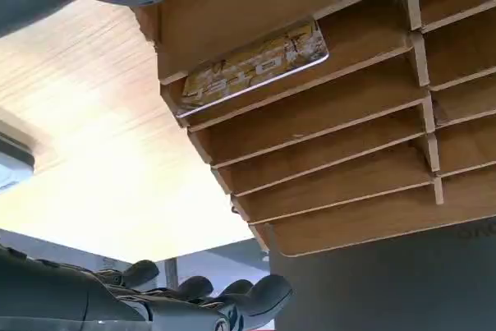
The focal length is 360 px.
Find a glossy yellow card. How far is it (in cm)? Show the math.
Pixel: (252, 65)
Edges: (179, 99), (323, 37)
Span in the image = √((323 - 179)² + (99 - 37)²) = 157 px
Real span ≈ 5.2 cm
Depth = focal length × real span / span in the image = 360 × 5.2 / 157 = 11.9 cm
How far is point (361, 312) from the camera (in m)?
0.261
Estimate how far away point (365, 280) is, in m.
0.268
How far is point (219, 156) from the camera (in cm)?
18.1
